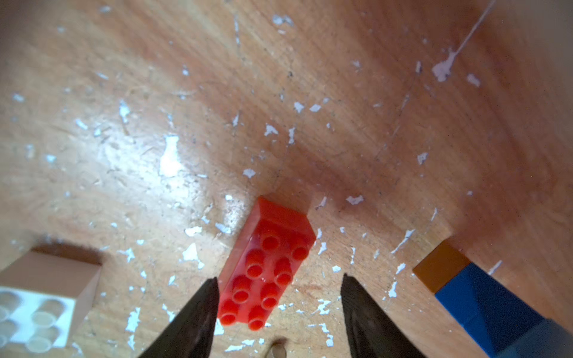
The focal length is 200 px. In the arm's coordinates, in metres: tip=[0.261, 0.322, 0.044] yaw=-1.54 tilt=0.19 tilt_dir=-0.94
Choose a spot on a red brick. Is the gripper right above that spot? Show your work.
Red brick: at (272, 263)
Where the gripper would land: (280, 279)
Gap right in the picture ~ -0.004 m
Gap up in the picture ~ 0.007 m
Picture right, in the arm's axes = (cos(yaw), sin(yaw)) = (cos(-1.54), sin(-1.54)) = (0.031, -1.000)
Picture up, in the arm's axes = (-sin(yaw), cos(yaw)) = (1.000, 0.031)
Move = gap right * picture right + gap up * picture up = -0.004 * (0.031, -1.000) + 0.007 * (1.000, 0.031) = (0.007, 0.004) m
New position = tip + move = (0.261, 0.322) + (0.007, 0.004) = (0.268, 0.326) m
Distance to move = sqrt(0.007**2 + 0.004**2) = 0.008 m
Lined up (within 0.02 m)? 0.008 < 0.02, so yes
